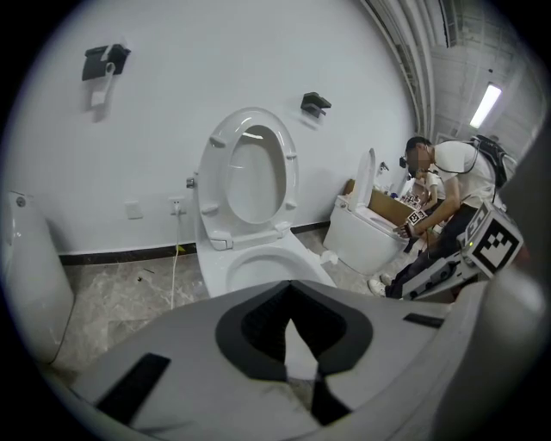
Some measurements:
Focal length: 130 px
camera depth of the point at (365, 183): 1.044 meters
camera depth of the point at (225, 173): 0.323 meters
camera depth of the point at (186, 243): 0.688 meters
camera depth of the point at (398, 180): 2.684 meters
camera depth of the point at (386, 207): 1.045 meters
